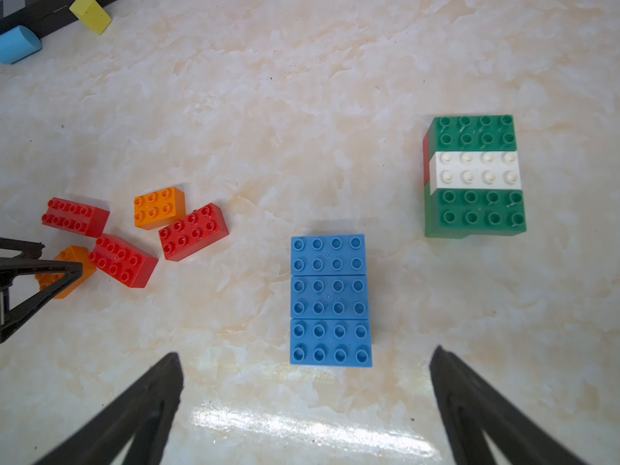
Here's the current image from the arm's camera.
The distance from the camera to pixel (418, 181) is 0.26 m.
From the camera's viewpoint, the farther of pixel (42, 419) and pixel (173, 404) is pixel (42, 419).
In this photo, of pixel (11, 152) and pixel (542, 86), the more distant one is pixel (11, 152).
